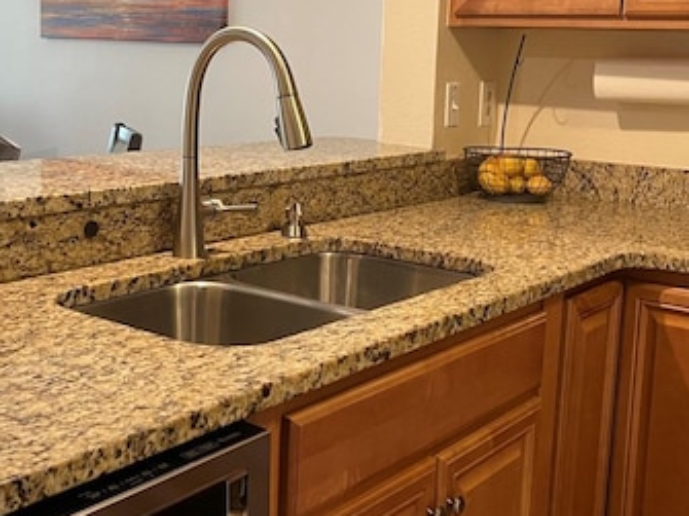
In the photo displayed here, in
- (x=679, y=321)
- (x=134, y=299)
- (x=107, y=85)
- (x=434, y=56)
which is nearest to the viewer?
(x=134, y=299)

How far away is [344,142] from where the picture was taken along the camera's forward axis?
8.97ft

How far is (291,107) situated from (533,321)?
0.61m

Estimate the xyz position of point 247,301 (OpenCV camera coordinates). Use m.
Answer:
(-0.17, 0.08, 1.80)

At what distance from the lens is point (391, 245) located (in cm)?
204

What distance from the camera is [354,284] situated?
2.08 meters

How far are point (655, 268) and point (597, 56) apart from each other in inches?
33.7

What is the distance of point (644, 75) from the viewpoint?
8.13ft

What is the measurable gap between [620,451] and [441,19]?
1144mm

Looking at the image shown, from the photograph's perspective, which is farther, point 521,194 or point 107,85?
point 107,85

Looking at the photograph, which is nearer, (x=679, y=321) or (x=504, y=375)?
(x=504, y=375)

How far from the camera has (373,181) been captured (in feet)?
7.86

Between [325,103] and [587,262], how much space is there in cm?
175

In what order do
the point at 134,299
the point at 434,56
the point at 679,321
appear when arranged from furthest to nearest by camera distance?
the point at 434,56, the point at 679,321, the point at 134,299

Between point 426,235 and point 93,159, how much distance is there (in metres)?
0.73

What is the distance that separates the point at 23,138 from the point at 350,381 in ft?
11.9

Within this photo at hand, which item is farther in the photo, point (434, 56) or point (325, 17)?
point (325, 17)

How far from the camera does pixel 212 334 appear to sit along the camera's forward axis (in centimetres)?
180

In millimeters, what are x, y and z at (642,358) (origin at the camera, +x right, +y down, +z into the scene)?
(613, 205, 2118)

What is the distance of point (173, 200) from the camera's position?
1.86 metres

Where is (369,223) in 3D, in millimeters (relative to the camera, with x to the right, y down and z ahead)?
(55, -80, 2277)

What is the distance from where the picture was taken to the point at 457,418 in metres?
1.63

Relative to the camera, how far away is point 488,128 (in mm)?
2852
